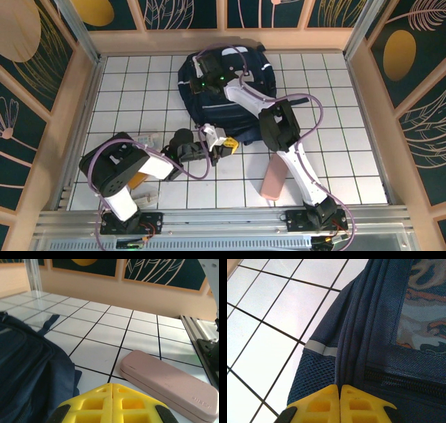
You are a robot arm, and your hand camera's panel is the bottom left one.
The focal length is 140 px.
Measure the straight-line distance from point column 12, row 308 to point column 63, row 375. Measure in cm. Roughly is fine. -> approximately 43 centimeters
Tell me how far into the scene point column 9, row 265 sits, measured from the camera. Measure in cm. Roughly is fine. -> approximately 56 centimeters
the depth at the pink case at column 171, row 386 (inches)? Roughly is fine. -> approximately 9 inches
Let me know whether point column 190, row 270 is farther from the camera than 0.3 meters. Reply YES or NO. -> YES
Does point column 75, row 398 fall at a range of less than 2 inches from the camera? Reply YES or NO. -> NO
